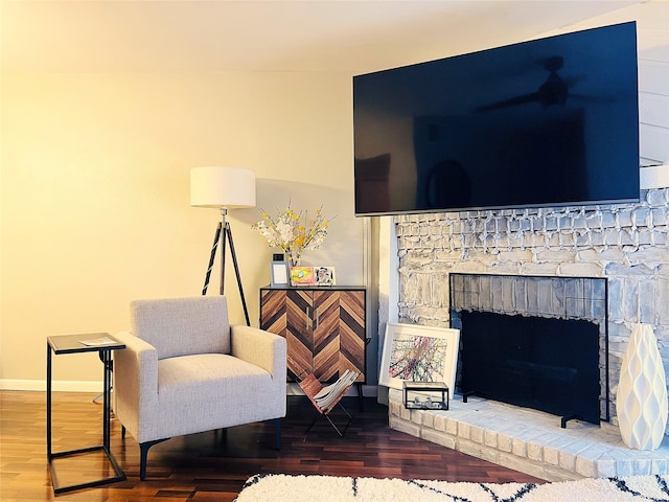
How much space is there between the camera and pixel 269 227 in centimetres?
383

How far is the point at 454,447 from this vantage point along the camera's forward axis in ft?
9.41

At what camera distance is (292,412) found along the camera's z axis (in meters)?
3.58

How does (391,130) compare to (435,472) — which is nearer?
(435,472)

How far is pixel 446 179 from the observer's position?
3.09m

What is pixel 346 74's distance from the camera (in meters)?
4.02

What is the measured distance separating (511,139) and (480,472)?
176 cm

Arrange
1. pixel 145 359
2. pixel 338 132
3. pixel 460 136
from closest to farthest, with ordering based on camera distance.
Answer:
pixel 145 359, pixel 460 136, pixel 338 132

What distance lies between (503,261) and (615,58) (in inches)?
49.2

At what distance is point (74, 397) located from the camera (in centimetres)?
391

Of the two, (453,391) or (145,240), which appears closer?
(453,391)

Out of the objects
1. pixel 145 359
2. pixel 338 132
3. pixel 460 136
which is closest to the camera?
pixel 145 359

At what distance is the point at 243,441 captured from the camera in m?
2.96

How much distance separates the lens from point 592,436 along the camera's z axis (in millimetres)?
2654

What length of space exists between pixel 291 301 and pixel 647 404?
213 centimetres

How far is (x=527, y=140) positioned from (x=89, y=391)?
3.66m

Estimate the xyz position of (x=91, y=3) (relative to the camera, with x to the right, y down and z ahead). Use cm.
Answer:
(-141, -144, 299)

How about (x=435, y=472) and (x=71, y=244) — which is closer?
(x=435, y=472)

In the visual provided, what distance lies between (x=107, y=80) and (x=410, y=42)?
2399mm

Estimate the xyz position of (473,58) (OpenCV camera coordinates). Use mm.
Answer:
(806, -1122, 2994)

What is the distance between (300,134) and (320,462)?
2460 mm

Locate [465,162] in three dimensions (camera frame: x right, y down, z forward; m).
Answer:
(0.77, -0.52, 3.02)

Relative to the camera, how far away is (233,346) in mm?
3264
